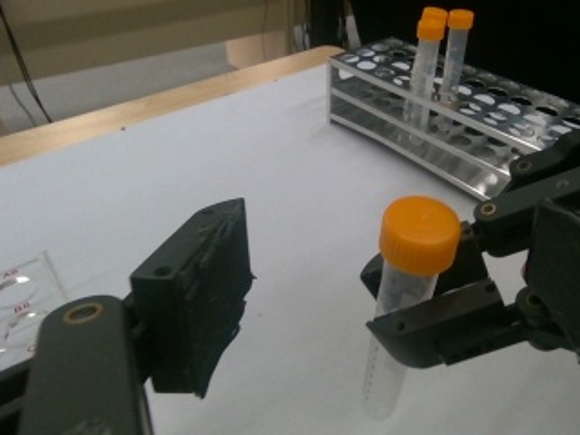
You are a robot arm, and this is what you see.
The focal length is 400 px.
The orange cap at <421, 222> is approximately 0.02 m in width.
From the lens, the orange cap at <421, 222> is about 0.10 m away.
